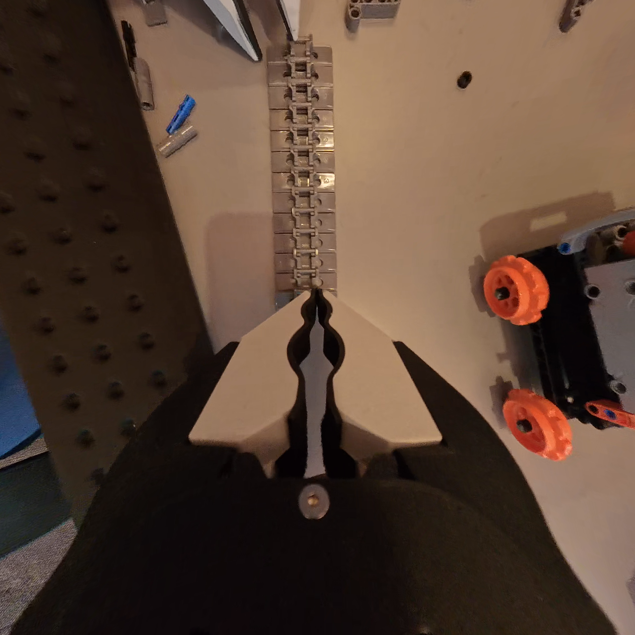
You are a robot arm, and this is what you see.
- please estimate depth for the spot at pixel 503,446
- Maybe 2.5 inches.
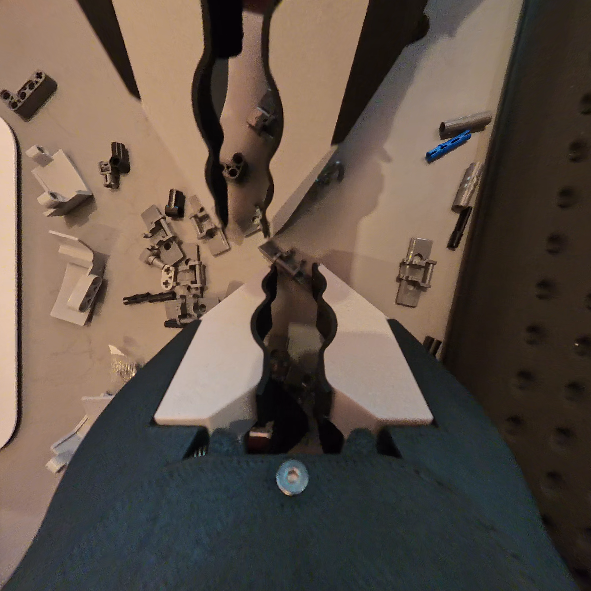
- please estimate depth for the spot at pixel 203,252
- Maybe 6.3 inches.
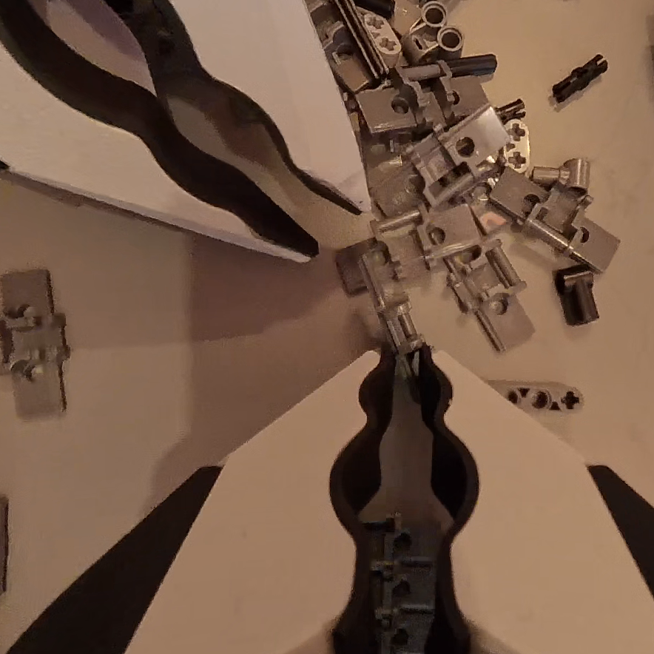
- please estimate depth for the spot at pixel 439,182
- Maybe 6.7 inches.
